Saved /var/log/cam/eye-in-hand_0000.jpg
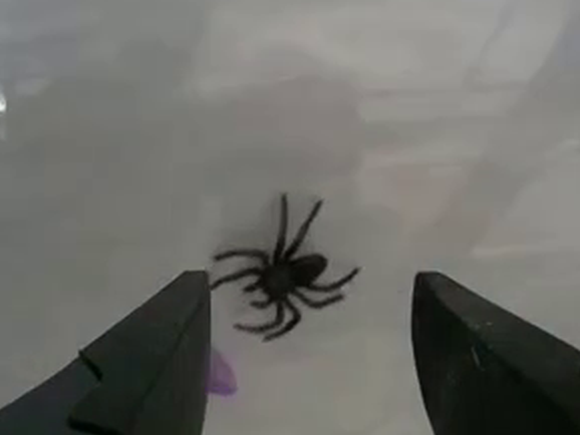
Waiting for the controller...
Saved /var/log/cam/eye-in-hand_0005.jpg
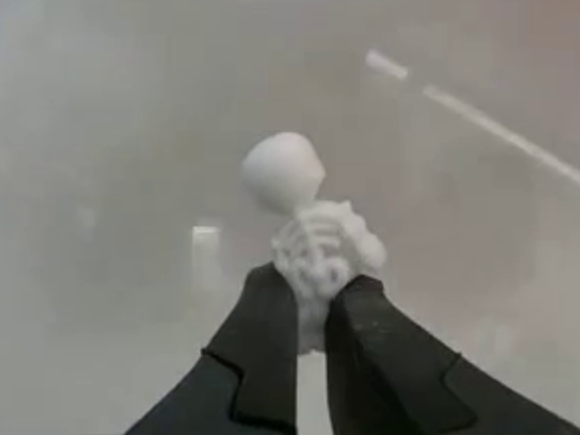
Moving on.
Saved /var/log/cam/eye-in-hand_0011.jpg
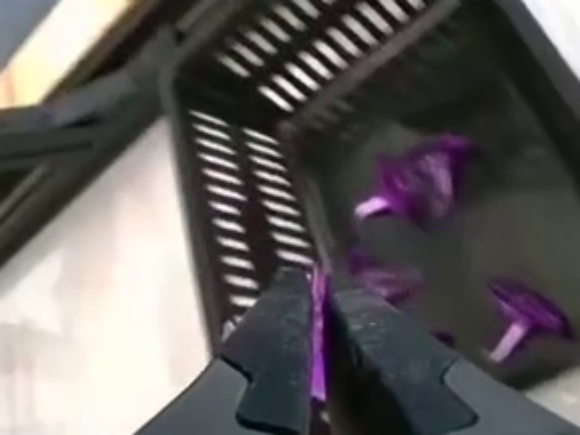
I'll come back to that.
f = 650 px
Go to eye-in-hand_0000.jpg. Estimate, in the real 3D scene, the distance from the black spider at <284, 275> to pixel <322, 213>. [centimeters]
1.7 cm
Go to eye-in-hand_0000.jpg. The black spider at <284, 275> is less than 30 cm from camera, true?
yep
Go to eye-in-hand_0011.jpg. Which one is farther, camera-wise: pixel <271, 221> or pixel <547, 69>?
pixel <271, 221>
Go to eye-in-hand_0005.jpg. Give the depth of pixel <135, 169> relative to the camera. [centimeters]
15.1 cm
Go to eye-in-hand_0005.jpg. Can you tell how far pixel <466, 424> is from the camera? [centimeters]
6.2 cm
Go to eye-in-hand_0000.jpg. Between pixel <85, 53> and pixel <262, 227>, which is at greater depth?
pixel <262, 227>
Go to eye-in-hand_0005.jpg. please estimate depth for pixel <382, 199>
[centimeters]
15.2 cm
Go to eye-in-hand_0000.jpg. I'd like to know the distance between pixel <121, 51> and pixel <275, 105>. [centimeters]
3.3 cm
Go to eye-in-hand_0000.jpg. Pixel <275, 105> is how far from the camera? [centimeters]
13.8 cm
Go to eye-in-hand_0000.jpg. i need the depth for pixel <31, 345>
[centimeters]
14.0 cm
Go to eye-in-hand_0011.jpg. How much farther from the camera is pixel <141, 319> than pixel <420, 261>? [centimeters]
8.9 cm
